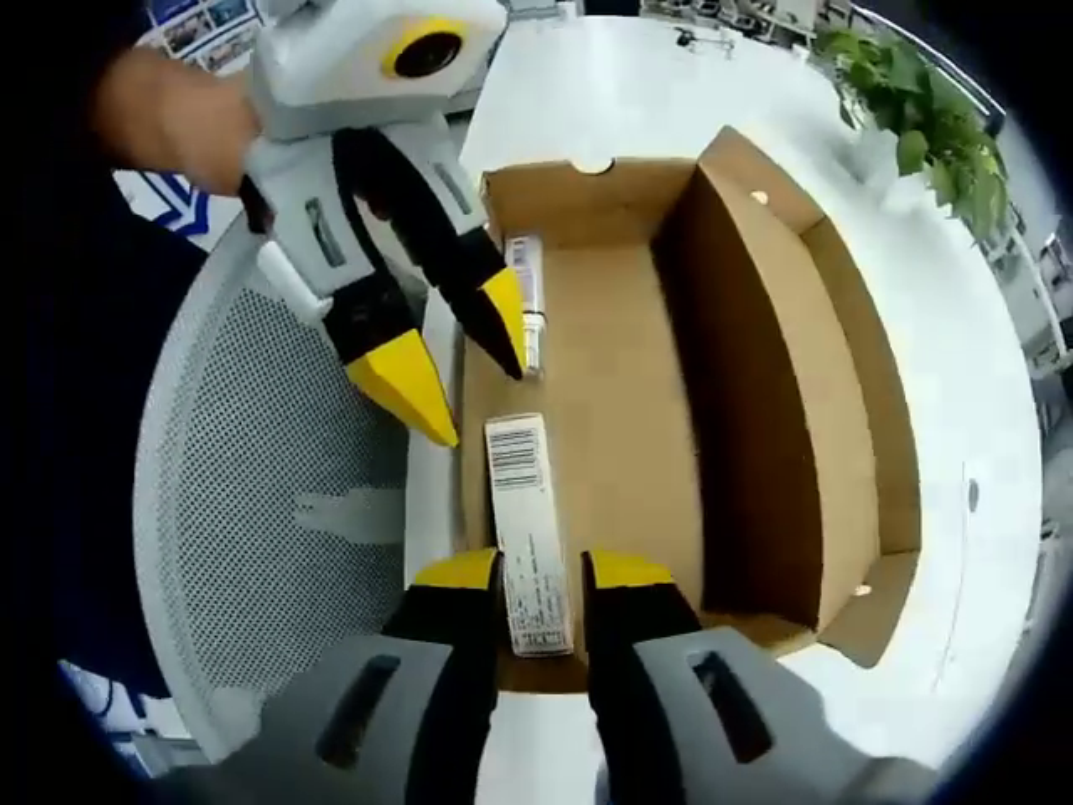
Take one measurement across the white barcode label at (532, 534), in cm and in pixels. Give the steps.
Real span: about 2.8 cm
Edge pixels: (497, 540), (559, 531)
Span in pixels = sqrt((559 - 497)^2 + (540 - 531)^2) = 63 px
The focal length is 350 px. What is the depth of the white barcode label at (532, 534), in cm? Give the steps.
Depth = focal length * real span / span in pixels = 350 * 2.8 / 63 = 15.6 cm
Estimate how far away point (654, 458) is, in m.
0.21
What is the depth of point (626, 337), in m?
0.24
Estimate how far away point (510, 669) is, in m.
0.12
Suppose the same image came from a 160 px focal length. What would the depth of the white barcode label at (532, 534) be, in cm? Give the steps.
Depth = focal length * real span / span in pixels = 160 * 2.8 / 63 = 7.1 cm
